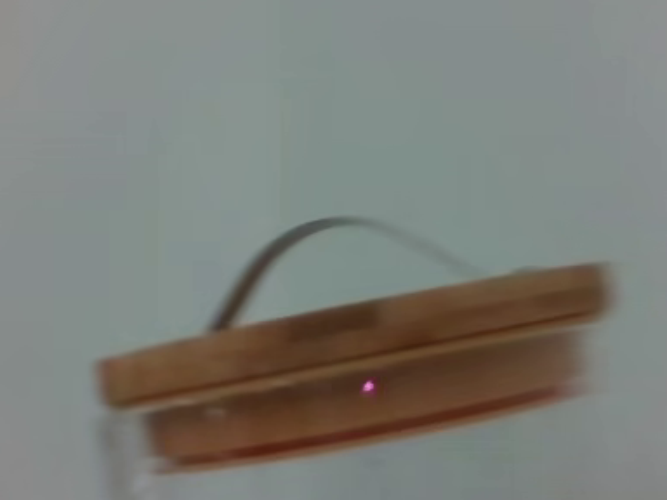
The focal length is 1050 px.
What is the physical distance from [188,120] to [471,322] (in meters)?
0.207

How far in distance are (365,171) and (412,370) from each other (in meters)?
0.163

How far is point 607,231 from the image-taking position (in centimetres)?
39.4

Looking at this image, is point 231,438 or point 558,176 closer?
point 231,438

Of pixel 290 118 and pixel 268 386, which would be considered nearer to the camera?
pixel 268 386

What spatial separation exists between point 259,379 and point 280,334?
0.013m

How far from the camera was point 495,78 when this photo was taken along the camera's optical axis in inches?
16.33

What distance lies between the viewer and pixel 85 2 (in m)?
0.454

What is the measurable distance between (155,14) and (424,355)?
0.240 m

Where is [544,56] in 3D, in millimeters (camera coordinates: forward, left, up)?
(412, -82, 75)

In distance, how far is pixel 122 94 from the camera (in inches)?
17.62

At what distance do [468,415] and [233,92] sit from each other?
8.35 inches

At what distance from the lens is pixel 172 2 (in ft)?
1.458

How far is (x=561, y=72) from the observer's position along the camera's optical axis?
0.409 meters

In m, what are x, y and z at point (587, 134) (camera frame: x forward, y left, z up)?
(0.405, -0.097, 0.044)

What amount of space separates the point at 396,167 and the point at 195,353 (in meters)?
0.162

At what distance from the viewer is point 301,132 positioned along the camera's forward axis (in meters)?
0.432

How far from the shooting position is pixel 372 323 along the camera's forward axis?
0.868ft

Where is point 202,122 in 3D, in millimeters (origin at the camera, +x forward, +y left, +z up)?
(440, 54, 53)

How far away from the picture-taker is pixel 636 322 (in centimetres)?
39.3

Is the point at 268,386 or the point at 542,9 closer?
the point at 268,386
